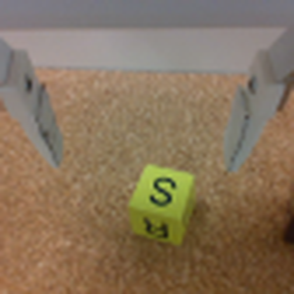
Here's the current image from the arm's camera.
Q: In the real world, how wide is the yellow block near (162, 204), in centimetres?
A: 3.4 cm
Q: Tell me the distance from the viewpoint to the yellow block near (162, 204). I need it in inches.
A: 8.8 in
